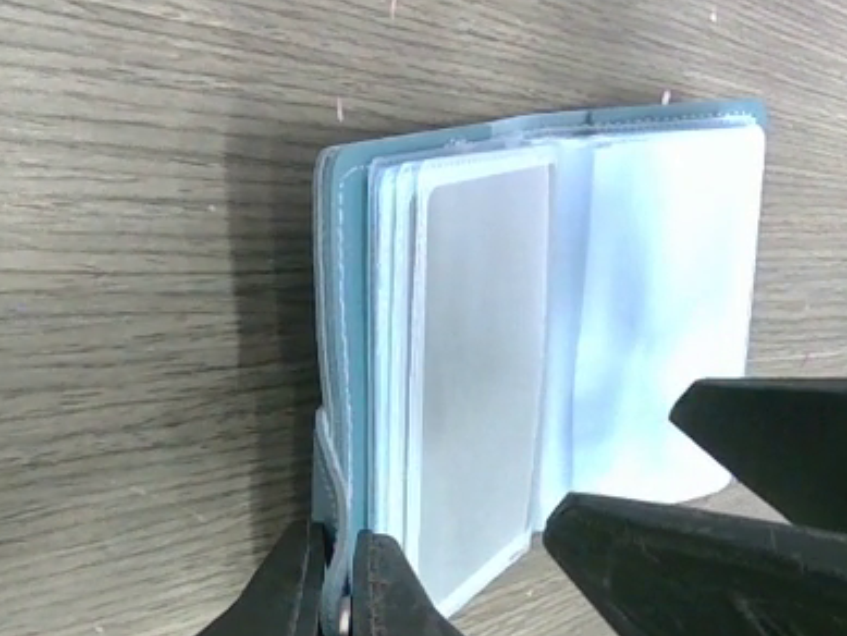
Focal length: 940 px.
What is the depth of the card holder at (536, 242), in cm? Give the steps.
Real size ≈ 9.6 cm
Edges: (537, 531), (540, 117)
Apparent size = √((540 - 537)² + (531 - 117)²) = 414 px
Distance from the camera = focal length · real size / apparent size = 940 · 9.6 / 414 = 21.8 cm
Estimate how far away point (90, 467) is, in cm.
15.5
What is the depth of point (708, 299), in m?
0.246
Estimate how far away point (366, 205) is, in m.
0.153
